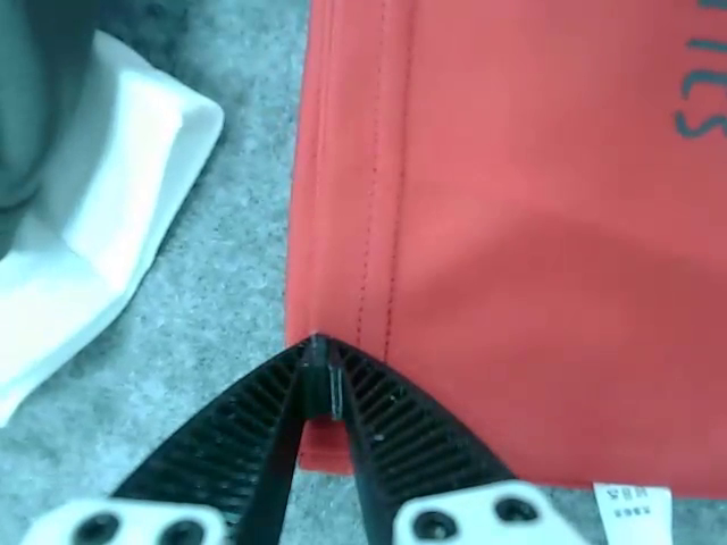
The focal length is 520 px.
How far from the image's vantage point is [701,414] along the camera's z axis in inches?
4.72

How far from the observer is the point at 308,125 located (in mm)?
117

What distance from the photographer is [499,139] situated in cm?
11.4

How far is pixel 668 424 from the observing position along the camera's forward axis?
12.0cm

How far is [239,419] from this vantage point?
0.10 m

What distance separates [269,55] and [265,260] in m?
0.05

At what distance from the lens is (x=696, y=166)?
0.11 m

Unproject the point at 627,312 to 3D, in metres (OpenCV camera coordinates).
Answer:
(0.063, 0.010, 0.118)

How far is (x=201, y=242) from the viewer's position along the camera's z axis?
0.404 feet

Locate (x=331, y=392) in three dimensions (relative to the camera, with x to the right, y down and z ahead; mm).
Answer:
(-4, 27, 110)

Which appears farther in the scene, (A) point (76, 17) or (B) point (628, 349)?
(B) point (628, 349)

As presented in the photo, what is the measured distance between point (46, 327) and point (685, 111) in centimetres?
14.6

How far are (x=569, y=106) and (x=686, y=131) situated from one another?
0.03m

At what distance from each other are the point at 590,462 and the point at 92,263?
4.96 inches

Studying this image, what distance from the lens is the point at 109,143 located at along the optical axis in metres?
0.11

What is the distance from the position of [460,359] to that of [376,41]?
74mm

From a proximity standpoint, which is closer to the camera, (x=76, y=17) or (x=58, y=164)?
(x=76, y=17)

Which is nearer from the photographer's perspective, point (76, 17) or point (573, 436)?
point (76, 17)

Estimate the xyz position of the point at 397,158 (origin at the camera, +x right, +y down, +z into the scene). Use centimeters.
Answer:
(1.0, -2.5, 11.6)

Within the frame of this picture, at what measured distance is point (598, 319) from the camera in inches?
4.68

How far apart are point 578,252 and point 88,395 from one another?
12.3 cm
